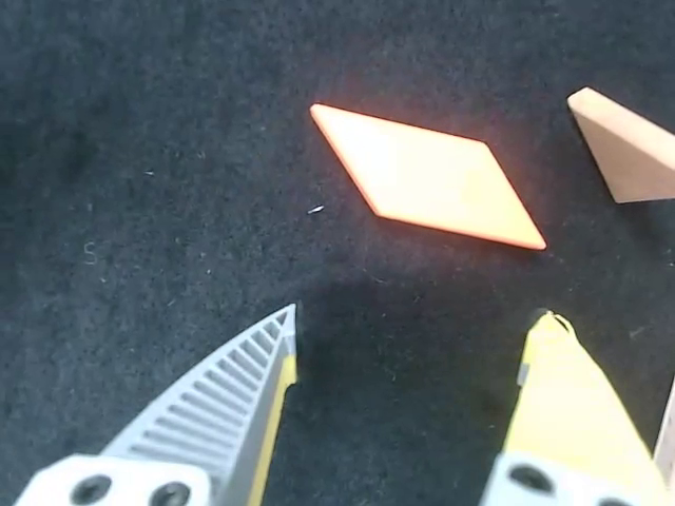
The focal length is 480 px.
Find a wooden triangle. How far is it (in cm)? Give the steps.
Location: (633, 159)
Endpoints: (611, 99), (659, 199)
Span in the image = √((659 − 611)² + (199 − 99)²) = 111 px
Real span ≈ 3.0 cm
Depth = focal length × real span ÷ span in the image = 480 × 3.0 ÷ 111 = 13.0 cm
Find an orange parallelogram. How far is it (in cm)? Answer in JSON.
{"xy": [426, 177], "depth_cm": 13.4}
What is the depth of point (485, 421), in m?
0.142
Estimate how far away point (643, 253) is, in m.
0.143
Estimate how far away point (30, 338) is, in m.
0.133
